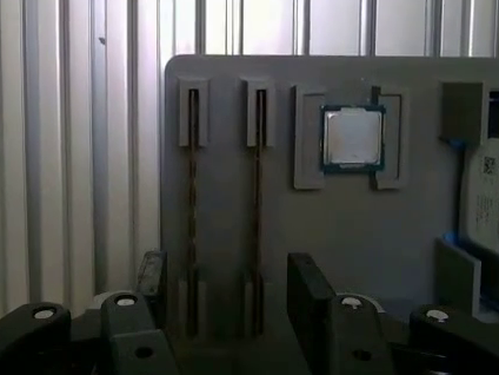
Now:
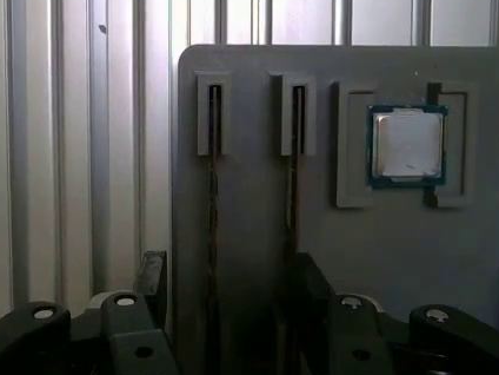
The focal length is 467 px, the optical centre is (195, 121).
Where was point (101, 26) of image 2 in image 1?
[101, 39]
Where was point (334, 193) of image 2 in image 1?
[292, 178]
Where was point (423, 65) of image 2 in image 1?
[365, 72]
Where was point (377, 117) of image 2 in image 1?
[327, 115]
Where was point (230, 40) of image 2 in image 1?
[208, 51]
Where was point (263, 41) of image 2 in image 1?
[236, 52]
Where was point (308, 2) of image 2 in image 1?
[273, 19]
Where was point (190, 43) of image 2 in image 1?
[174, 53]
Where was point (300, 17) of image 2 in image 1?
[267, 31]
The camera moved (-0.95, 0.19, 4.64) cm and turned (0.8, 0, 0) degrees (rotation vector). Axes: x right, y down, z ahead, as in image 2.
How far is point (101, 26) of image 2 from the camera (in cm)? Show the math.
In image 1: (101, 39)
Lens distortion: small
With the camera's turn undone = (101, 39) rotated by (-0.8, 0, 0) degrees = (101, 46)
Disparity in y = 46 - 26 = 20 px
Pixels from centre = 46 - 121 = -75 px
Depth = (focal length × move down - pixels from centre × move ahead) / disparity = (467 × 0.19 - (-75) × 4.64) / 20 = (88.73 - (-348)) / 20 = 436.73 / 20 = 21.8 cm
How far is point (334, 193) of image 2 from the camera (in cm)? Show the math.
In image 1: (292, 178)
Lens distortion: small
With the camera's turn undone = (292, 178) rotated by (-0.8, 0, 0) degrees = (292, 185)
Disparity in x = 292 - 334 = -42 px
Pixels from centre = 292 - 195 = 97 px
Depth = (focal length × move right - pixels from centre × move ahead) / disparity = (467 × (-0.95) - 97 × 4.64) / (-42) = (-443.65 - 450.08) / (-42) = -893.73 / (-42) = 21.3 cm
